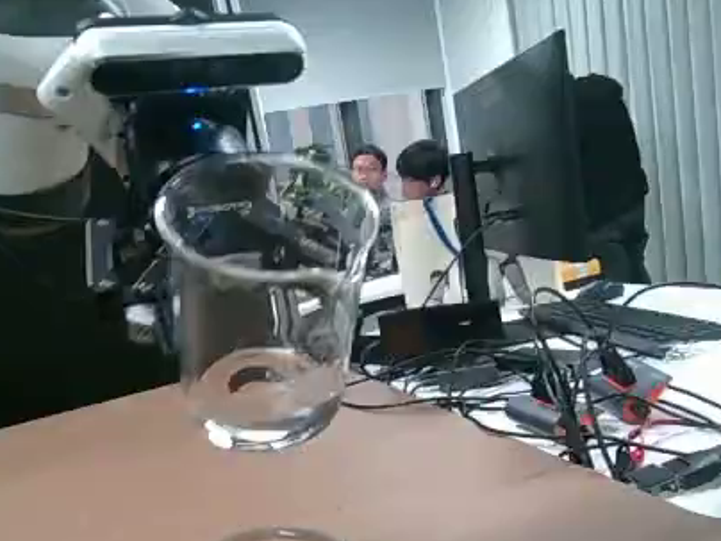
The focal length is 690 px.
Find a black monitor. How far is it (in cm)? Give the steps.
Location: (520, 111)
Endpoints: (511, 60), (529, 254)
Apparent span = √((529 − 511)² + (254 − 60)²) = 195 px
True span ≈ 30.6 cm
Depth = focal length × true span / apparent span = 690 × 30.6 / 195 = 108.3 cm
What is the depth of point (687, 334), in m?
0.94
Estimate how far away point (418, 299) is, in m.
1.58
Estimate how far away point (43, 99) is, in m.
0.29
